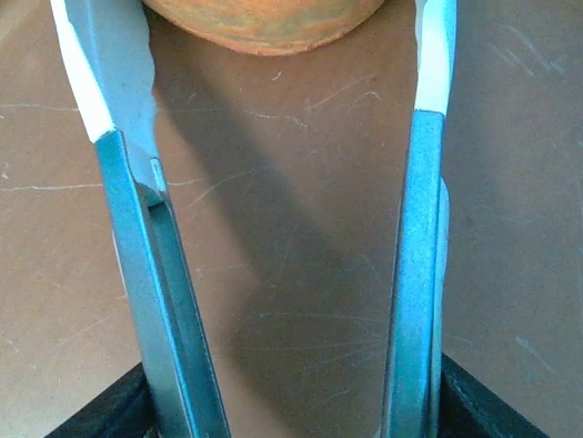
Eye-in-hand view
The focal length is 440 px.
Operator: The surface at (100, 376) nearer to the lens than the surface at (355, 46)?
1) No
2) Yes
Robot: 2
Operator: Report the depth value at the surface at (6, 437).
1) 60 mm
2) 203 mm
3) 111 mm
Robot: 3
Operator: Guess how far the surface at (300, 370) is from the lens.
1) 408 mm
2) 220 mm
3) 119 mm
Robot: 3
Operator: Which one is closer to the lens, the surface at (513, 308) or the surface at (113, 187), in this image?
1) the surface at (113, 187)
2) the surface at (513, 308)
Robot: 1
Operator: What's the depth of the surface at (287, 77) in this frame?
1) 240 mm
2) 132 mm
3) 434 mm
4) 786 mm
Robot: 2
